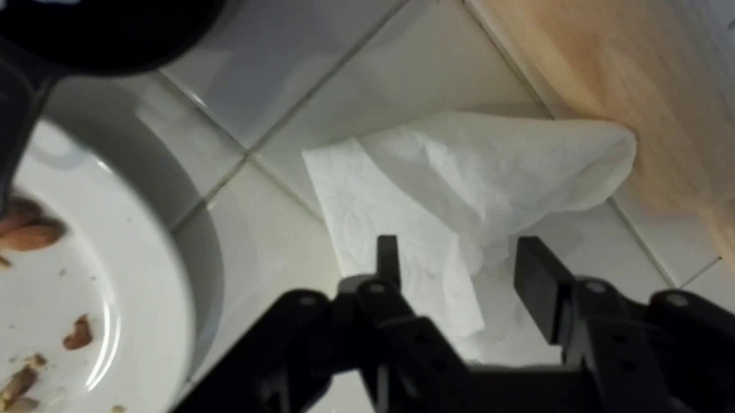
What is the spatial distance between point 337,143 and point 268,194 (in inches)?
1.57

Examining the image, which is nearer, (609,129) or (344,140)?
(609,129)

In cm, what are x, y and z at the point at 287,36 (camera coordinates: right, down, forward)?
(-3.2, -6.8, 18.4)

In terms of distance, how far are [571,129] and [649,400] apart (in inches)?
4.58

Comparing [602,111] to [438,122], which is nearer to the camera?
[602,111]

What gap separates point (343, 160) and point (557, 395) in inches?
5.10

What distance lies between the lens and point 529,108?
0.208 metres

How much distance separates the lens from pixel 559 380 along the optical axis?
0.092 m

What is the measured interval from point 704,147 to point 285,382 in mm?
164

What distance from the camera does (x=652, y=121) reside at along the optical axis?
6.32 inches

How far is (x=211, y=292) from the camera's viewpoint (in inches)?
8.86

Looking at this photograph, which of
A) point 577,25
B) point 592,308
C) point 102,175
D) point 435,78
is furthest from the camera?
point 435,78

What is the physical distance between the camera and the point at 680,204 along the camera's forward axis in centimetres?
18.2

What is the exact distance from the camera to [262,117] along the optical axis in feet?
0.644

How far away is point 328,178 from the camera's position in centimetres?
20.1

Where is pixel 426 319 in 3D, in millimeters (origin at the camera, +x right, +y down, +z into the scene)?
(14, 26, 104)

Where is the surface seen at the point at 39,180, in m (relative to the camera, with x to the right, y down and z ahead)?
(-0.126, -0.010, 0.180)

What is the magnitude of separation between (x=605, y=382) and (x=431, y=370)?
3.1cm

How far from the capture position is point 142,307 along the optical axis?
203mm

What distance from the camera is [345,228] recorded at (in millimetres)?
204

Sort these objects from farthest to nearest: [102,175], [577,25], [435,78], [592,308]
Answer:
[435,78], [102,175], [577,25], [592,308]

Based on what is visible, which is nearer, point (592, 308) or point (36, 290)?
point (592, 308)

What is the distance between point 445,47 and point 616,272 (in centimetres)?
15.8
